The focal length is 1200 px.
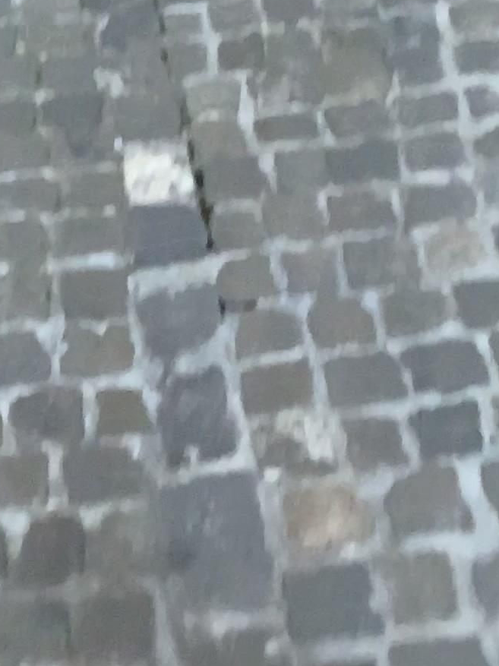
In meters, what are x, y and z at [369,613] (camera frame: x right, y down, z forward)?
(0.13, 0.31, 1.31)

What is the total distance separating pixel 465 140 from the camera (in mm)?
1849

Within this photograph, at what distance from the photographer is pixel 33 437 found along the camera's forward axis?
1.49 m

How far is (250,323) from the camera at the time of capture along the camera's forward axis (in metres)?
1.61

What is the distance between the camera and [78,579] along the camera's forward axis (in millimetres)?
1346

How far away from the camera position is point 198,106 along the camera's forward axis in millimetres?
1951

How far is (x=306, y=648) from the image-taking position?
128 centimetres

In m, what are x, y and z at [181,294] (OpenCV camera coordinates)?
(-0.09, -0.05, 1.66)

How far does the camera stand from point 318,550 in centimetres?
137

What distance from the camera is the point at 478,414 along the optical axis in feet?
4.87

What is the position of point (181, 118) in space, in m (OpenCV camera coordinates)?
(-0.11, -0.34, 1.93)

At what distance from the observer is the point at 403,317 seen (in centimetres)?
160
